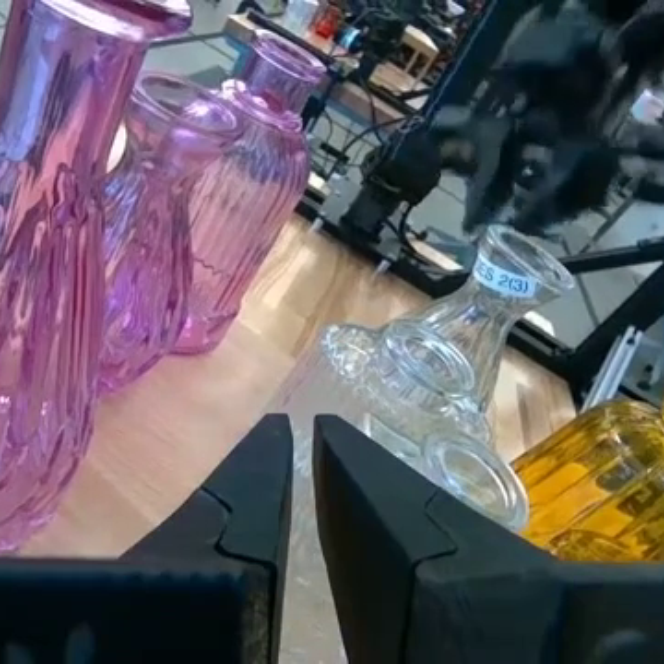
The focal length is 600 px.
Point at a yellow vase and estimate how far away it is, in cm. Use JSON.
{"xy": [624, 476], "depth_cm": 19.6}
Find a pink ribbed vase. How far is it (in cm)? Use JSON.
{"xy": [181, 120], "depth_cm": 17.4}
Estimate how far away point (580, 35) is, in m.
0.385
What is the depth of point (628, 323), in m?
0.781
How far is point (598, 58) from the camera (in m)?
0.387
